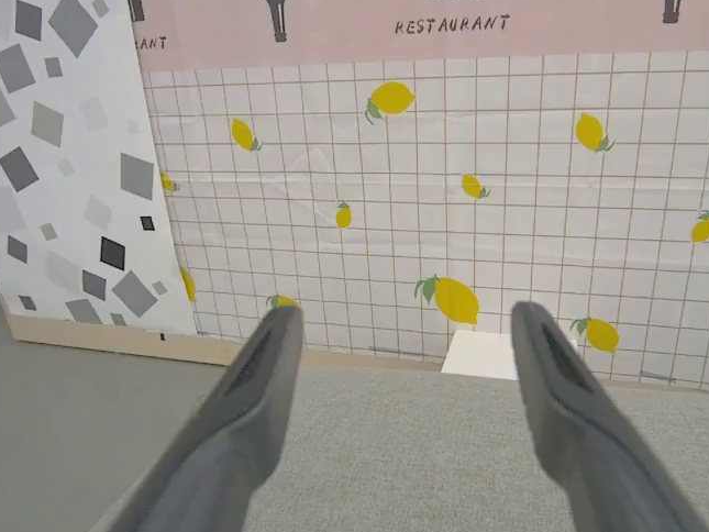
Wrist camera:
Which of these two is further from the camera: the pink wall panel at pixel column 452, row 23, the surface at column 339, row 498? Answer in a sentence.
Answer:
It would be the pink wall panel at pixel column 452, row 23.
Checking: how far is the surface at column 500, row 264 from my camera right now? Tell me briefly.
Answer:
Around 924 mm.
dist the pink wall panel at pixel column 452, row 23 to the surface at column 70, row 43? Tell me briefly.
Answer:
Best guess: 706 mm.
Depth estimate for the surface at column 642, row 350, please. Tell me briefly.
Answer:
About 897 mm.
From the camera, how far is the surface at column 261, row 34? Tell me briefly.
Answer:
Approximately 906 mm.
At what distance from the camera does the surface at column 18, row 89 appear? Tell me briefly.
Answer:
Somewhere near 1098 mm.
How far is the surface at column 231, row 330 from where the picture was taken? Answer in a sentence.
Answer:
The depth is 1165 mm.
